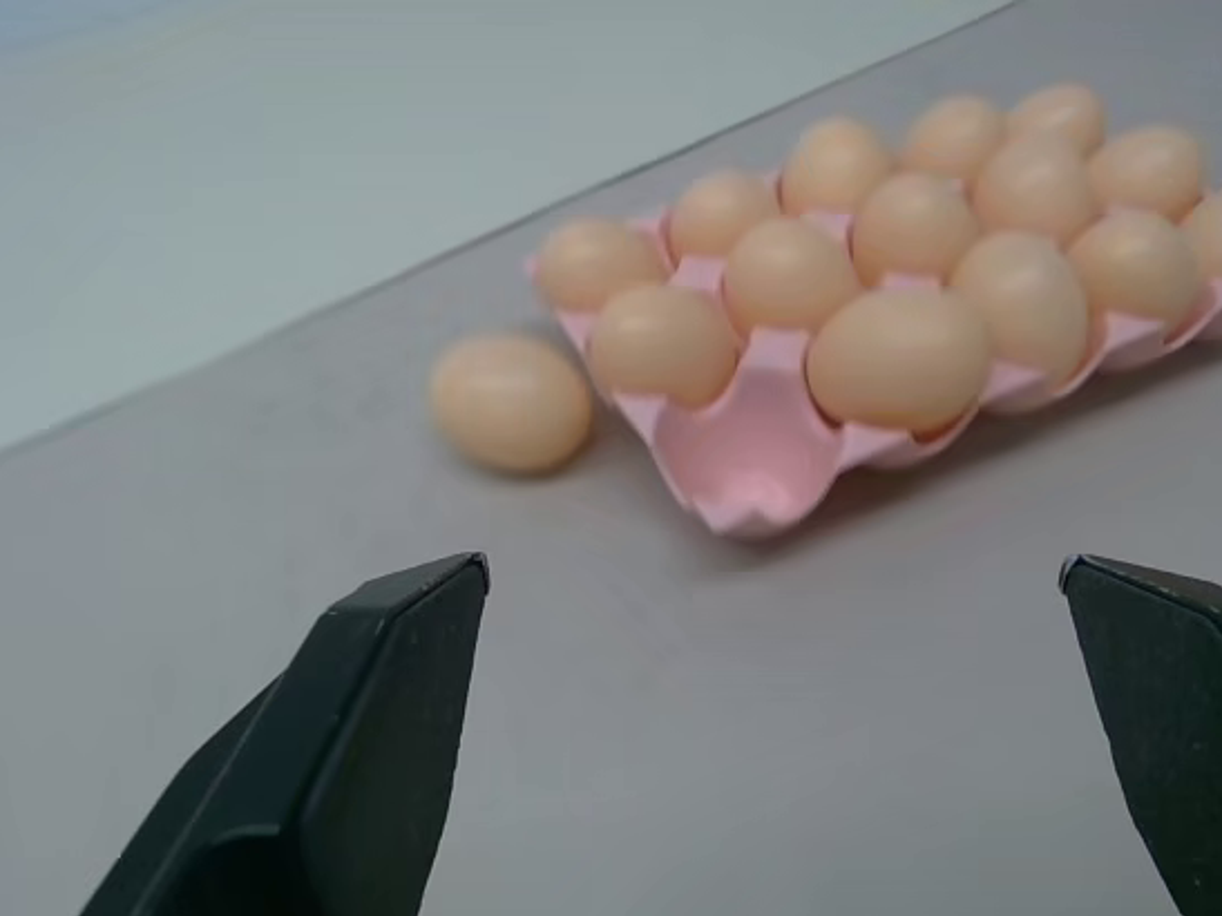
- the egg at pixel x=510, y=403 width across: 0.044 m
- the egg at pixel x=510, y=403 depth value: 0.244 m
